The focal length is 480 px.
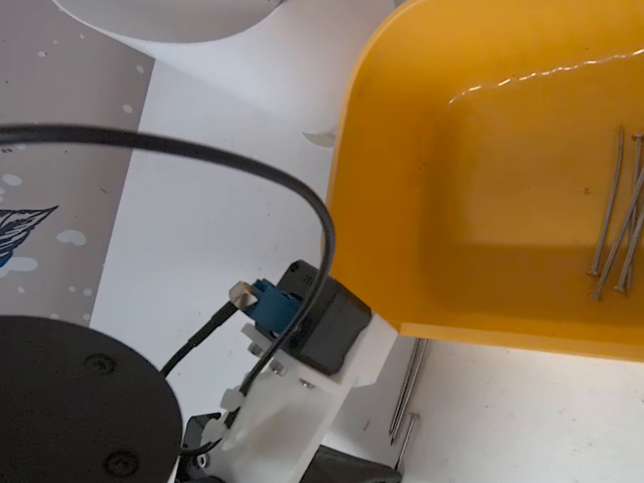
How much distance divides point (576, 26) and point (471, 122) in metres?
0.08

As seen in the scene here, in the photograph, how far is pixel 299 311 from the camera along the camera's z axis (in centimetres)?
17.3

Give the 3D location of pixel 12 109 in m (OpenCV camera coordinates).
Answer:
(-0.304, -0.120, 0.634)

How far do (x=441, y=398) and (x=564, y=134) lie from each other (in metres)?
0.15

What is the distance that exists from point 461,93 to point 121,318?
1.374 ft

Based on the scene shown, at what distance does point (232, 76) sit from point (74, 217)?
0.44 m

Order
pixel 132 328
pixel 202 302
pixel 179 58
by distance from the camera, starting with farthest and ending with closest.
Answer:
pixel 132 328
pixel 202 302
pixel 179 58

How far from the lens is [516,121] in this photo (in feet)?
0.88

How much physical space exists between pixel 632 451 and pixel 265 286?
0.561 ft

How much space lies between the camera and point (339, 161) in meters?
0.27

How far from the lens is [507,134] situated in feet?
0.89

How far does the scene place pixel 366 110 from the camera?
0.28 metres

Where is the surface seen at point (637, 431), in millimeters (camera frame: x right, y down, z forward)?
(140, 79, 181)

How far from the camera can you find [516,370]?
232 millimetres

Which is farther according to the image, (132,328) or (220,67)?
(132,328)

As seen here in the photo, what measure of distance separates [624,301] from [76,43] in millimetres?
648

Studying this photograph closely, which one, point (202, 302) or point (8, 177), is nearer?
point (202, 302)

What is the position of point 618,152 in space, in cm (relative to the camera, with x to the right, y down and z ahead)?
(14.7, -4.3, 21.8)

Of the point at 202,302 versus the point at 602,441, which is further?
the point at 202,302

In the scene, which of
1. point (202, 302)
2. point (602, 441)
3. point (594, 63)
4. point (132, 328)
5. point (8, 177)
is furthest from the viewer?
point (8, 177)

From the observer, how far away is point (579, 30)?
23.6cm

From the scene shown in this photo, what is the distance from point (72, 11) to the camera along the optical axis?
0.954 ft

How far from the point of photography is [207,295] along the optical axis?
1.502ft
